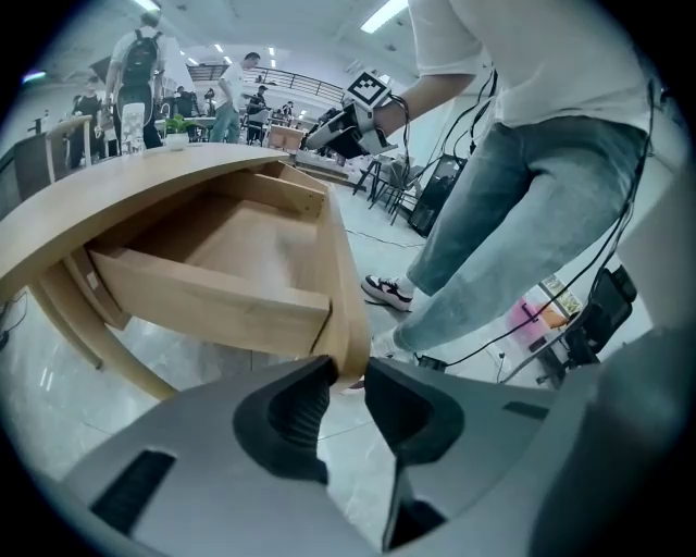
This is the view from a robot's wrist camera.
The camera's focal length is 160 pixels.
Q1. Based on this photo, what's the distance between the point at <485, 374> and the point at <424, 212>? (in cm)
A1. Around 199.9 cm, point to point.

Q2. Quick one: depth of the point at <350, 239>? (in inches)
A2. 50.4 in or so.

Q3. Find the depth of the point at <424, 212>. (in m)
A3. Somewhere near 2.051 m.

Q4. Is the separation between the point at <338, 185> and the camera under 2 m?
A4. no

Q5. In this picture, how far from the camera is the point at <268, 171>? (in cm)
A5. I'd estimate 60.1 cm.

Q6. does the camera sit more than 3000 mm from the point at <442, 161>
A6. no

